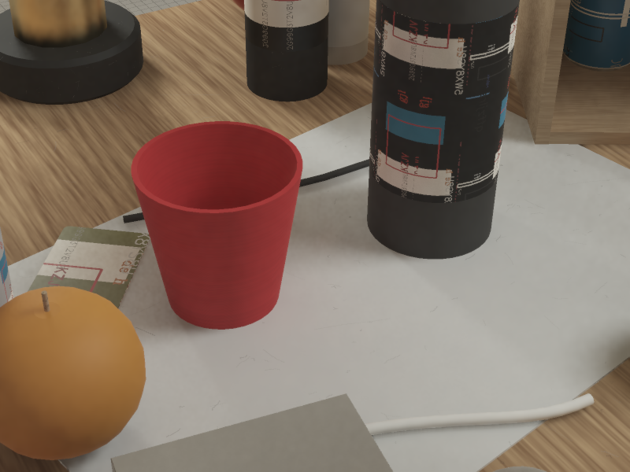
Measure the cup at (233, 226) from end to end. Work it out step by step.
Physical size ~ 11.2 cm
Opposite edges: (203, 122), (261, 318)
Size in pixels = sqrt((261 - 203)**2 + (318 - 122)**2) = 204 px
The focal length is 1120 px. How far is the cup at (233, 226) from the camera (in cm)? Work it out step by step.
Distance = focal length * physical size / size in pixels = 1120 * 11.2 / 204 = 61.5 cm
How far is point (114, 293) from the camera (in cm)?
62.8
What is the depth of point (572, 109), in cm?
78.4
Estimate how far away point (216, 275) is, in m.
0.576
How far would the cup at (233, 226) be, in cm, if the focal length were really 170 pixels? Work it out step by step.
Distance = focal length * physical size / size in pixels = 170 * 11.2 / 204 = 9.3 cm
